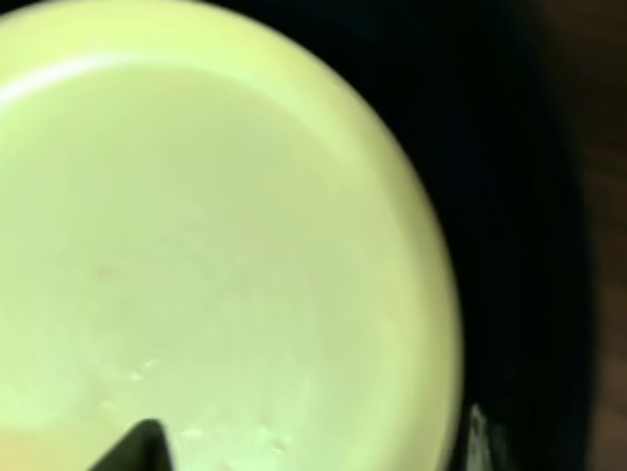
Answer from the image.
1. Work out how far the surface at (x=599, y=68) is from the camera's viewpoint.
1. 194 mm
2. 134 mm
1
2. What's the depth of the surface at (x=380, y=339) in this frame?
1. 400 mm
2. 190 mm
2
3. Can you tell how far the surface at (x=139, y=64) is from the camera?
1. 107 mm
2. 205 mm
2
